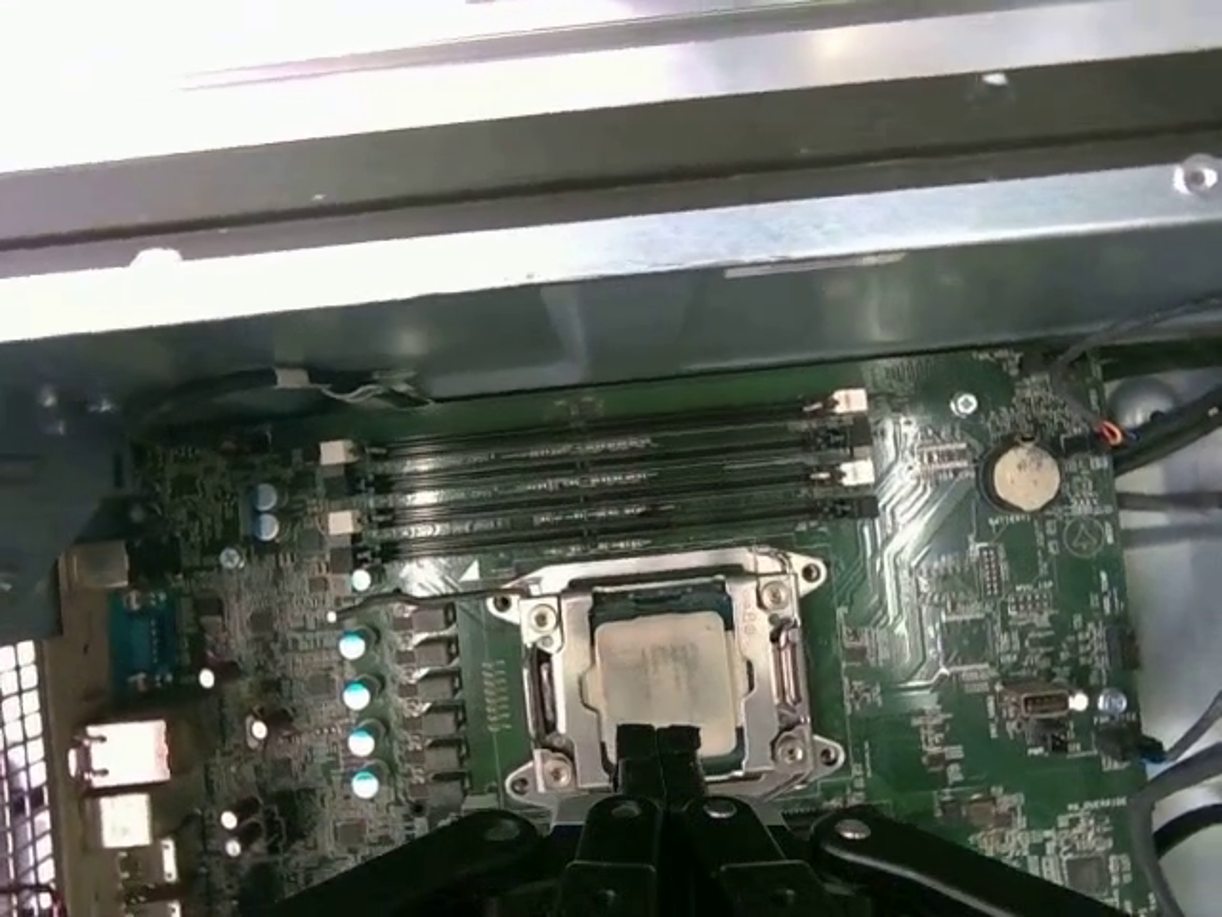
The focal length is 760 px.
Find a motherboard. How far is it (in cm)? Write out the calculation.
Position in the image: (392, 621)
Edges: (113, 691), (1131, 628)
Size in the image = sqrt((1131 - 113)^2 + (691 - 628)^2) = 1020 px
True size: about 30.3 cm
Distance = focal length * true size / size in the image = 760 * 30.3 / 1020 = 22.6 cm
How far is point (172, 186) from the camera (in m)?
0.082
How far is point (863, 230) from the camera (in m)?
0.083
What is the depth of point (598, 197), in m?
0.083
